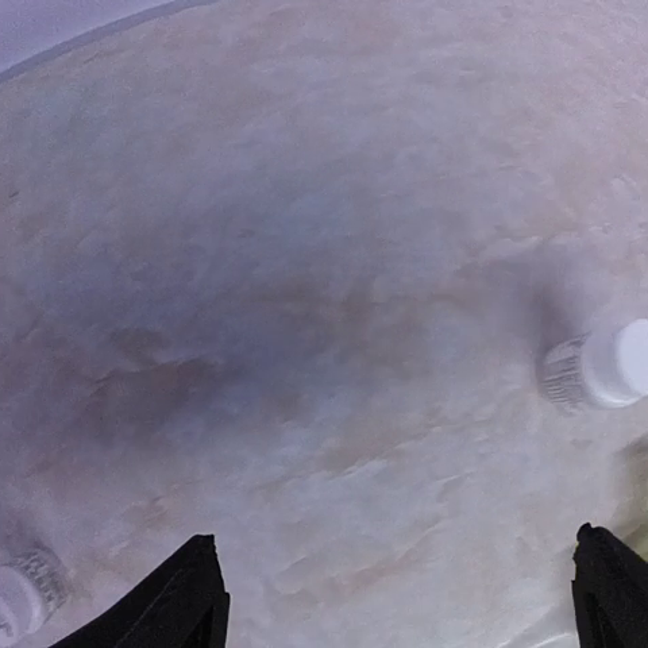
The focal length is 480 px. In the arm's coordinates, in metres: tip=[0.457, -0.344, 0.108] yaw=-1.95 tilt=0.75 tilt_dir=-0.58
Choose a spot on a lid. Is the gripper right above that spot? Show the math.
Lid: at (644, 350)
Where the gripper would land: (356, 511)
Error right in the picture ≈ 0.099 m
Error up in the picture ≈ 0.054 m
Picture right, in the arm's axes = (cos(yaw), sin(yaw)) = (cos(-1.95), sin(-1.95)) = (-0.370, -0.929)
Picture up, in the arm's axes = (-sin(yaw), cos(yaw)) = (0.929, -0.370)
Move = error right × picture right + error up × picture up = 0.099 × (-0.370, -0.929) + 0.054 × (0.929, -0.370) = (0.014, -0.112) m
Target = tip + move = (0.457, -0.344) + (0.014, -0.112) = (0.471, -0.456) m
Length of the move = √(0.014² + (-0.112)²) = 0.113 m
Lined up (within 0.02 m)? 0.113 ≥ 0.02, so no
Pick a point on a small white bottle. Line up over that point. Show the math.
Small white bottle: at (609, 367)
Where the gripper would land: (356, 511)
Error right in the picture ≈ 0.086 m
Error up in the picture ≈ 0.049 m
Picture right, in the arm's axes = (cos(yaw), sin(yaw)) = (cos(-1.95), sin(-1.95)) = (-0.370, -0.929)
Picture up, in the arm's axes = (-sin(yaw), cos(yaw)) = (0.929, -0.370)
Move = error right × picture right + error up × picture up = 0.086 × (-0.370, -0.929) + 0.049 × (0.929, -0.370) = (0.014, -0.098) m
Target = tip + move = (0.457, -0.344) + (0.014, -0.098) = (0.471, -0.442) m
Length of the move = √(0.014² + (-0.098)²) = 0.099 m
Already lined up (within 0.02 m)? 0.099 ≥ 0.02, so no
